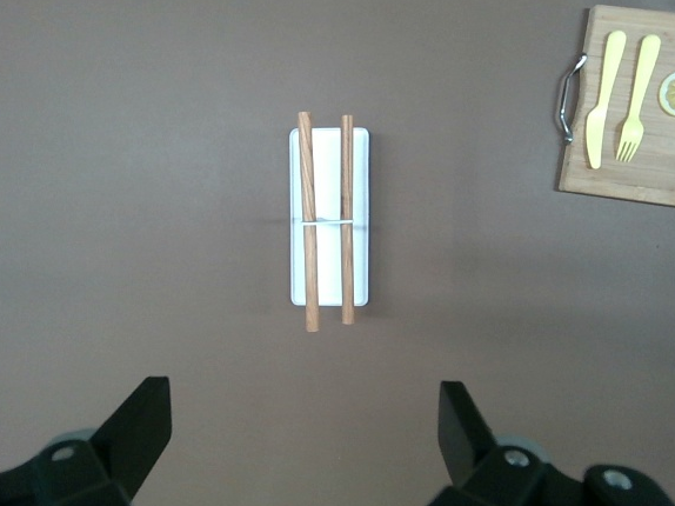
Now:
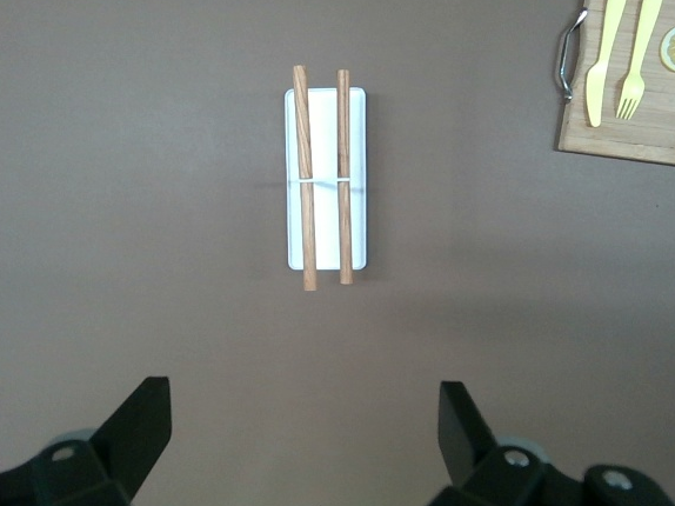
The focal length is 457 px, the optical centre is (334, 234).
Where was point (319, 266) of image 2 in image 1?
[321, 303]
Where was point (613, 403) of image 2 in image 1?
[615, 442]
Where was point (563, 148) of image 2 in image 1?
[564, 189]
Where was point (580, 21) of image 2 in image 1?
[579, 66]
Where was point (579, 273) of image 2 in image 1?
[580, 312]
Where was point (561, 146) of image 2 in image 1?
[562, 187]
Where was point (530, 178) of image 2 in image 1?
[531, 217]
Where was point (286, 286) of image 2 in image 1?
[288, 319]
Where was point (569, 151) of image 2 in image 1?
[570, 191]
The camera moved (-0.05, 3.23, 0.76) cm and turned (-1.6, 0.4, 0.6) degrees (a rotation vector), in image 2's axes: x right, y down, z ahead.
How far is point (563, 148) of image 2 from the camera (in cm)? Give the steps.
Same point in image 1: (564, 189)
Lens distortion: small
Without the rotation = (564, 189) rotated by (1.6, -0.4, -0.6) degrees = (560, 174)
Disparity in y = 174 - 148 = 26 px
Pixels from centre = 174 - 234 = -60 px
Depth = (focal length · move down - pixels from centre · move ahead) / disparity = (457 · 3.23 - (-60) · 0.76) / 26 = (1476.11 - (-45.6)) / 26 = 1521.71 / 26 = 58.5 cm
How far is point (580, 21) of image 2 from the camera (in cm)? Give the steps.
Same point in image 1: (579, 66)
Lens distortion: small
Without the rotation = (579, 66) rotated by (1.6, -0.4, -0.6) degrees = (576, 49)
Disparity in y = 49 - 21 = 28 px
Pixels from centre = 49 - 234 = -185 px
Depth = (focal length · move down - pixels from centre · move ahead) / disparity = (457 · 3.23 - (-185) · 0.76) / 28 = (1476.11 - (-140.6)) / 28 = 1616.71 / 28 = 57.7 cm
